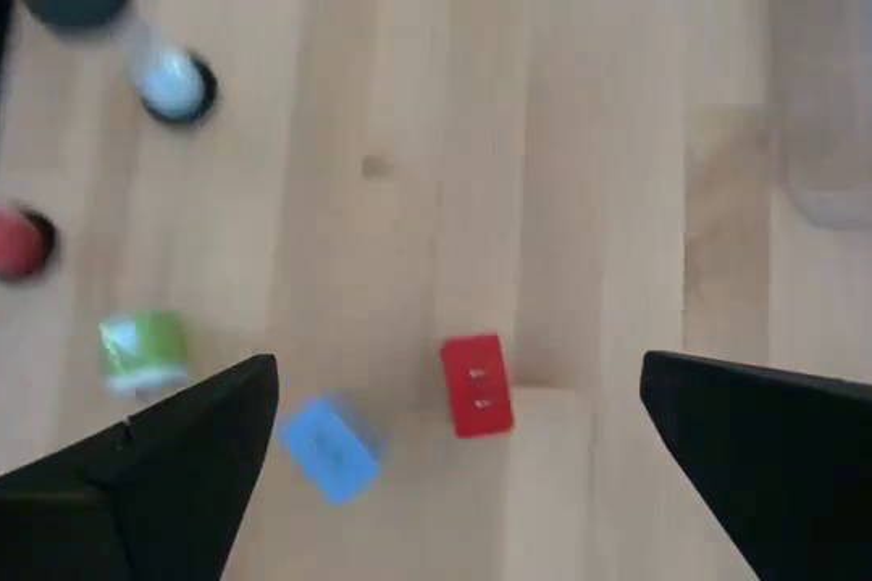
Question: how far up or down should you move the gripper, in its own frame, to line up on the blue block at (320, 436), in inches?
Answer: It's 4 in down in the gripper's frame.

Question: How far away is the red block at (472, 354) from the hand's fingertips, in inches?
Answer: 5 in, roughly.

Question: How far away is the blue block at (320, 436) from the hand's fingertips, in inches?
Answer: 6 in, roughly.

